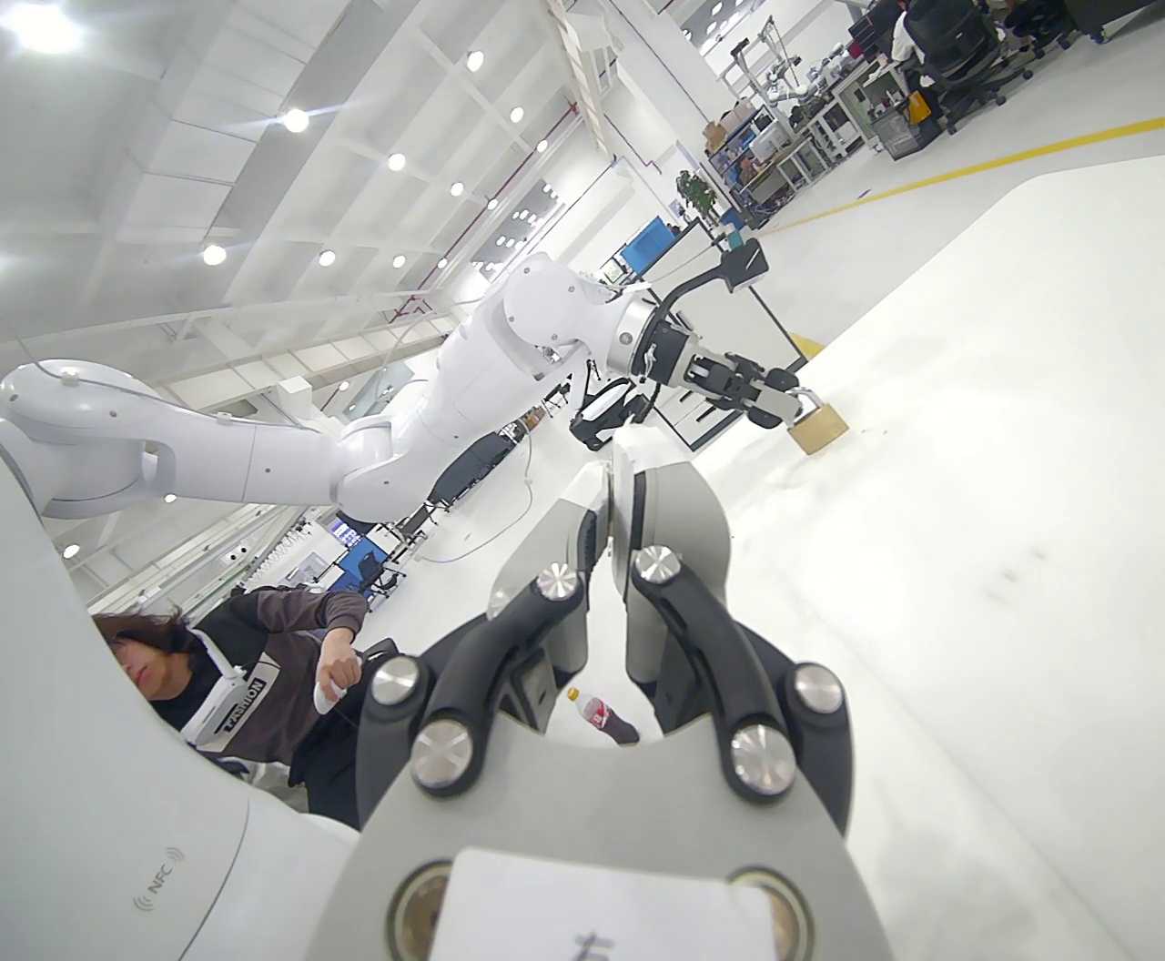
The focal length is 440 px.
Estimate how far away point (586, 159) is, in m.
5.889
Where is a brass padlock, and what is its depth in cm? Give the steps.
Location: (819, 425)
Endpoints: (790, 433), (825, 404)
Size in the image = sqrt((825 - 790)^2 + (433 - 404)^2) = 45 px
Physical size ≈ 4.0 cm
Depth = focal length * physical size / size in the image = 440 * 4.0 / 45 = 39.1 cm
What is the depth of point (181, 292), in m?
3.711
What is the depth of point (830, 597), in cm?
28.8
